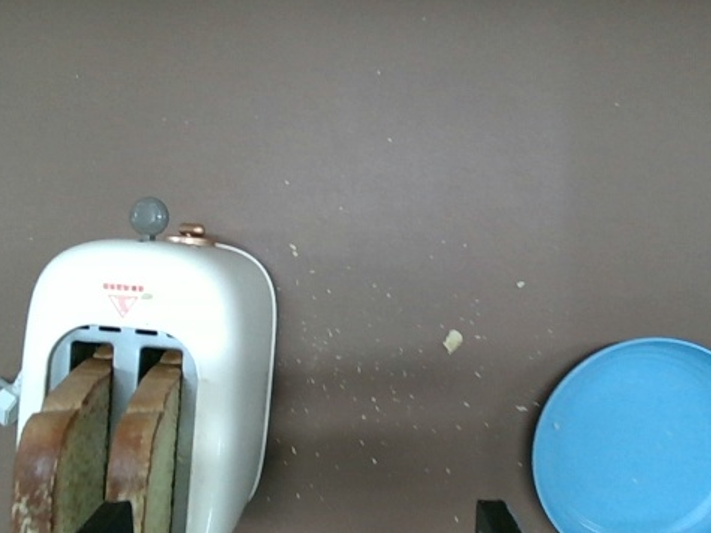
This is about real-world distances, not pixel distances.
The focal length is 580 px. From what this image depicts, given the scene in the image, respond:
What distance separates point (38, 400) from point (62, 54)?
1.018ft

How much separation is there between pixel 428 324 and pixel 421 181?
0.12 meters

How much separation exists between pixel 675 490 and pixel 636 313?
0.517 feet

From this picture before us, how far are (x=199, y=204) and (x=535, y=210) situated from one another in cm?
28.6

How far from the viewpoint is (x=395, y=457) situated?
499mm

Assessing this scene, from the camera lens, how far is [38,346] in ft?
1.09

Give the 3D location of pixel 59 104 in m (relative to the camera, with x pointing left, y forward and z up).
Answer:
(0.253, 0.493, 0.138)

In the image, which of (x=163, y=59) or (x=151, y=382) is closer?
(x=151, y=382)

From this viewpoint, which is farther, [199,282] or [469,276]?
[469,276]

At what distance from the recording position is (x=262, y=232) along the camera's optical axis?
49.6 centimetres

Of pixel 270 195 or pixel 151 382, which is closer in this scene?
pixel 151 382

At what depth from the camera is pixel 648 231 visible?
19.68 inches

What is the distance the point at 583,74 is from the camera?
0.50 m

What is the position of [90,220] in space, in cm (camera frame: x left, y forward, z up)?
(22.8, 49.4, 3.9)

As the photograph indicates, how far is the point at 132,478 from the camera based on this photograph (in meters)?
0.26

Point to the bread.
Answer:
[99,458]

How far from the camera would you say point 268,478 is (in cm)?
49.8

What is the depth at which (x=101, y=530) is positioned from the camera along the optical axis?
0.420 feet
